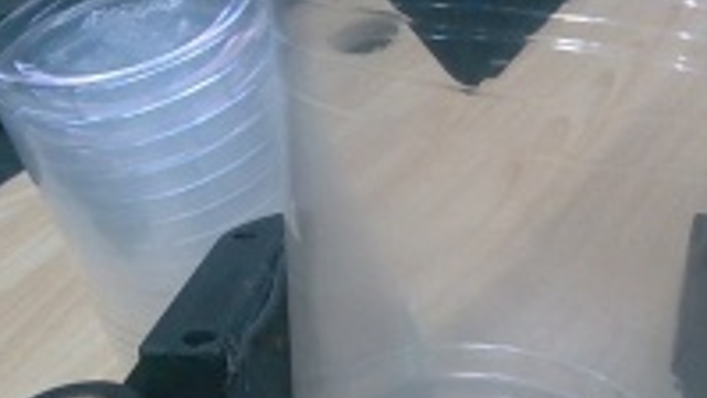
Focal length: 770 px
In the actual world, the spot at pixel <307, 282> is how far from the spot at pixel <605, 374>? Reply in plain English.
Estimated: 3.2 cm.
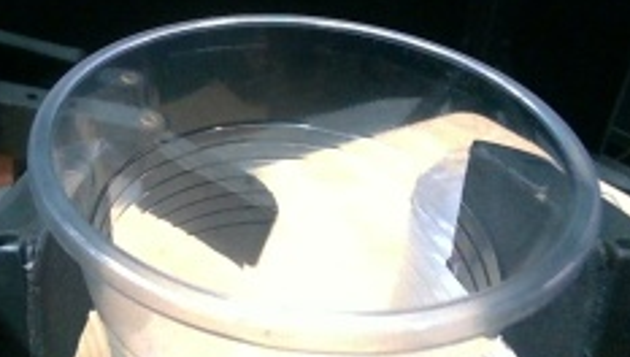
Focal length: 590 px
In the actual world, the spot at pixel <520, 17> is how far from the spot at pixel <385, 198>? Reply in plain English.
Estimated: 140.9 cm.
